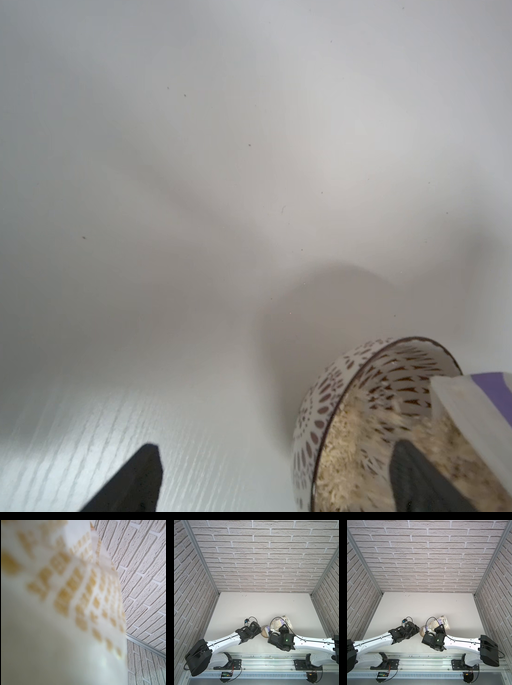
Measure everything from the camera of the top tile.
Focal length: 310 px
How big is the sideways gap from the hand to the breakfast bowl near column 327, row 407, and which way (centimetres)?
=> Around 1.9 centimetres right.
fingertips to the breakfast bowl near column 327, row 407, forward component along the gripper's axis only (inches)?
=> Approximately 1.1 inches.
